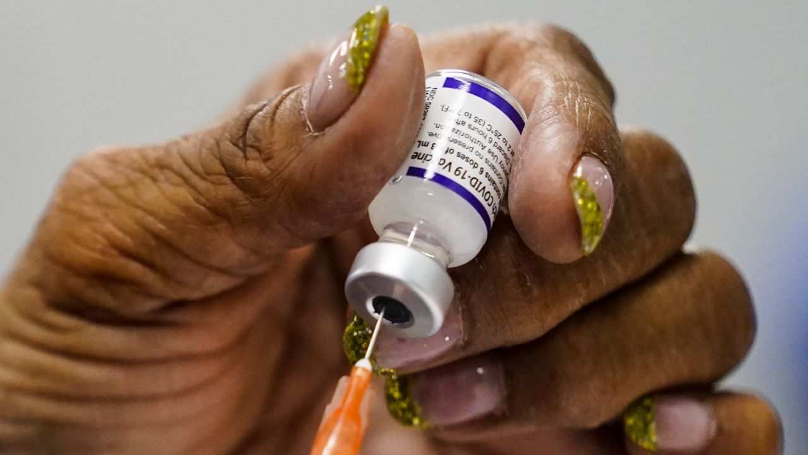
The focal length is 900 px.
how wide the white vial cap at (399, 289) is in millimeters? Return JSON.

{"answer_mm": 13}

The vaccine vial at (437, 203), length end to end in millimeters? Return JSON.

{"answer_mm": 35}

Checking: how far is the syringe needle at (374, 335) from my camera right now in millimeters? Return JSON.

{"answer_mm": 116}

I want to know how far the vaccine vial at (437, 203) is from the camera. Give it in millimeters. Return JSON.

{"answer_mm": 114}

Let me know the depth of the white vial cap at (399, 289). Give it in millimeters. Return JSON.

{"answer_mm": 112}

the vaccine vial at (437, 203) how wide
Give it in millimeters. Return JSON.

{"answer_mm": 14}

